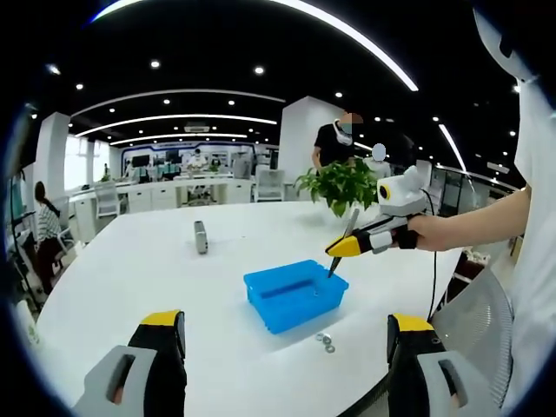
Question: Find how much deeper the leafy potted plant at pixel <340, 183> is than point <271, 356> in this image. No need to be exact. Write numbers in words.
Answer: Twenty inches.

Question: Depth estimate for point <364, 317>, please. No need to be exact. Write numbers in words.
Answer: Twelve inches.

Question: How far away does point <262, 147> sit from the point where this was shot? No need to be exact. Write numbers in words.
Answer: Two hundred five inches.

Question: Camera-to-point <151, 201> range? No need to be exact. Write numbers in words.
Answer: Seventy-nine inches.

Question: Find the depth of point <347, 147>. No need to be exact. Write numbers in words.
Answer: Fifty-five inches.

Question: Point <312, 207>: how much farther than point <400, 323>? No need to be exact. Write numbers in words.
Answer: Forty-six inches.

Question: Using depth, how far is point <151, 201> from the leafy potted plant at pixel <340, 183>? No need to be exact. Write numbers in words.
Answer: Ninety-eight inches.

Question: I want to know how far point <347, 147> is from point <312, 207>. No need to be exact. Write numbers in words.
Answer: Twenty-six inches.

